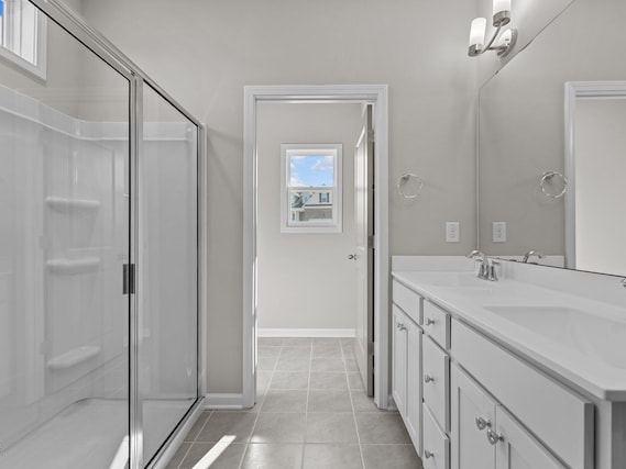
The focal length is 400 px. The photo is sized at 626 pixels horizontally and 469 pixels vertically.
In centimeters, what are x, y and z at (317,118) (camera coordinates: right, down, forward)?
(5, -122, 413)

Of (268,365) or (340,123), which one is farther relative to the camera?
(340,123)

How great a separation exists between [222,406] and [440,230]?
1.74 m

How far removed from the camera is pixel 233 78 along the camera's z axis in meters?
2.48

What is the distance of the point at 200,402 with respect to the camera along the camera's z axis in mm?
2397

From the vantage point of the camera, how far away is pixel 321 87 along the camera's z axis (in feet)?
7.98

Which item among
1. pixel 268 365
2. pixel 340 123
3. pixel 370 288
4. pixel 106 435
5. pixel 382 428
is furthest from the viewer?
pixel 340 123

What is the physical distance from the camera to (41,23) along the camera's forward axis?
1.14m

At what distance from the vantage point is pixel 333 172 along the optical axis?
4170mm

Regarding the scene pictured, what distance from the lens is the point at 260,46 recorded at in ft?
8.13

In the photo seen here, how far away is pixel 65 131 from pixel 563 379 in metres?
1.49

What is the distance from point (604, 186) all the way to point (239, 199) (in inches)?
72.5

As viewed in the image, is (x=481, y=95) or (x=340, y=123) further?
(x=340, y=123)

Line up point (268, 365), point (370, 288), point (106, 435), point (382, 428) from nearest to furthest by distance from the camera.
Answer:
point (106, 435), point (382, 428), point (370, 288), point (268, 365)

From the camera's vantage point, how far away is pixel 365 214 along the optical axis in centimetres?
265

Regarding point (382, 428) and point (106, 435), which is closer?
point (106, 435)

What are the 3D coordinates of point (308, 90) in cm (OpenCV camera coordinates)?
(-3, -88, 243)

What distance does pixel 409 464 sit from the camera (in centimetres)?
185

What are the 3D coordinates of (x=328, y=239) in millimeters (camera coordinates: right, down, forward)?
(163, 58, 4183)

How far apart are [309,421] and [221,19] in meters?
2.50

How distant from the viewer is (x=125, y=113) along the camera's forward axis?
5.14 feet

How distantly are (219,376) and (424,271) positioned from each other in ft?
4.66

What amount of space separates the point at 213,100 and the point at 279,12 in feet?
2.26
